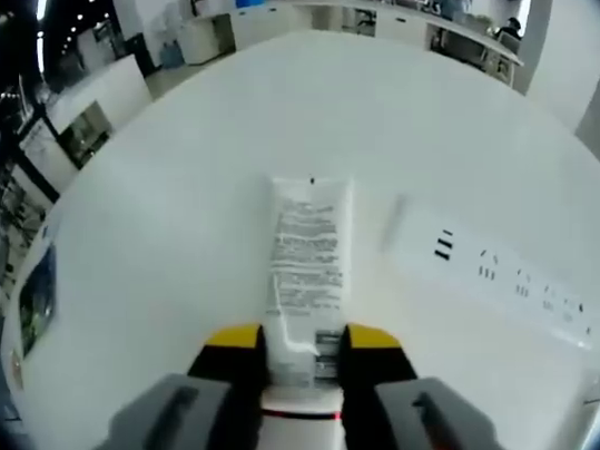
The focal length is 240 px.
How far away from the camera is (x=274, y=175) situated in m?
0.193

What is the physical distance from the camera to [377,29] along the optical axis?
125.4 cm

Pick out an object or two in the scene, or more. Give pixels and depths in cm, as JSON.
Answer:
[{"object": "white tube", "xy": [310, 253], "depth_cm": 12.2}, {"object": "white table", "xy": [208, 128], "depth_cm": 24.3}]

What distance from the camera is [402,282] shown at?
5.41 inches

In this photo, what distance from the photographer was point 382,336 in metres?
0.089

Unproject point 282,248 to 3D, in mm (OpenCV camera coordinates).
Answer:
(-10, 13, 125)

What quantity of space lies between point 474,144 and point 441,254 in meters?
0.168

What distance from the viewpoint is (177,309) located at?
0.451ft

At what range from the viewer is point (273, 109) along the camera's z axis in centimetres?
25.1

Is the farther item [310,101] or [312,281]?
[310,101]

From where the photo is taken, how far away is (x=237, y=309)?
0.449ft

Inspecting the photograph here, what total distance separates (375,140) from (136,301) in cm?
25.4

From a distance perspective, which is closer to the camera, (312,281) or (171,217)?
(312,281)

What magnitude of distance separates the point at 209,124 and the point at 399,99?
0.243 meters

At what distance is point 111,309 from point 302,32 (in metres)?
0.727

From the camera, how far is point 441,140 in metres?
0.208

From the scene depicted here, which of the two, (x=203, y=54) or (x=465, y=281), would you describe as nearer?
(x=465, y=281)

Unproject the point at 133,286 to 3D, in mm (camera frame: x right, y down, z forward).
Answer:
(-133, 50, 147)
